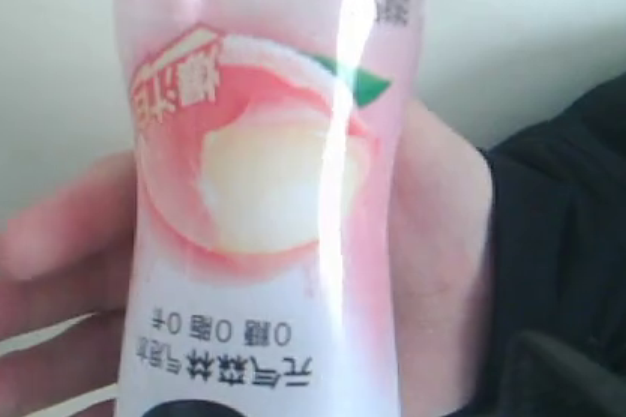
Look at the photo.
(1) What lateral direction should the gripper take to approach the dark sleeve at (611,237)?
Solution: Right.
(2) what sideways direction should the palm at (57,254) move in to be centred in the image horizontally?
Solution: Right.
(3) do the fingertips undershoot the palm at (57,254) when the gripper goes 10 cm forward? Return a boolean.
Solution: False
